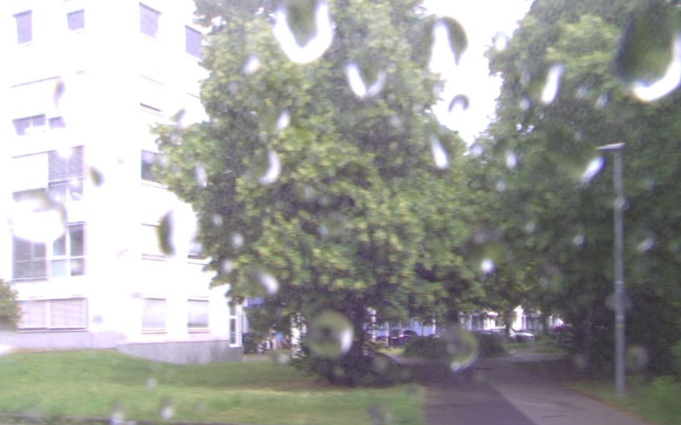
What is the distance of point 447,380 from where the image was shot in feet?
58.8

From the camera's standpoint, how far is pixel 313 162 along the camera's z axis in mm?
14751

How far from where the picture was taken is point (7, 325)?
91.6 ft

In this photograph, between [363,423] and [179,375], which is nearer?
[363,423]

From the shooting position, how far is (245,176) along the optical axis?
55.2 feet

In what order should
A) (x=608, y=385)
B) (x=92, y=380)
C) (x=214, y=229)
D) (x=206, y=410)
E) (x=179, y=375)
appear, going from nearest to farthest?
1. (x=206, y=410)
2. (x=608, y=385)
3. (x=214, y=229)
4. (x=92, y=380)
5. (x=179, y=375)

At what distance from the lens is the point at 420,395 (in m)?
14.2

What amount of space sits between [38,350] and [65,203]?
299 inches

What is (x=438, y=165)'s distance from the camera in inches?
697

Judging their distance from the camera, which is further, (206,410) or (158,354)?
(158,354)

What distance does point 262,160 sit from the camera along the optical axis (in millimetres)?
16169

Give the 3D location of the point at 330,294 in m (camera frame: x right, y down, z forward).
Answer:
(-0.21, 1.67, 14.79)

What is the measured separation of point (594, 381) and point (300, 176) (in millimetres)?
8659

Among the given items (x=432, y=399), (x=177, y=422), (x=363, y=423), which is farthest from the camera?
(x=432, y=399)

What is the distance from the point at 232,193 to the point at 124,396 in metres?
5.22

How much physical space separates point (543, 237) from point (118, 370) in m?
13.9

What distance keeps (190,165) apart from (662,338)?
11823 millimetres

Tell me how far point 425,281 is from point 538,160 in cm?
358

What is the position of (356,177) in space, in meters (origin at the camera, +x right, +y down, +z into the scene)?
(0.38, -0.73, 15.72)

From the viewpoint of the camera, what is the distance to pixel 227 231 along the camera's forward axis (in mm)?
16718

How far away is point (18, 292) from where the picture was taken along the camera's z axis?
2816cm

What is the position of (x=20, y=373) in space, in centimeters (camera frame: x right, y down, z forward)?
(-861, 418, 1888)
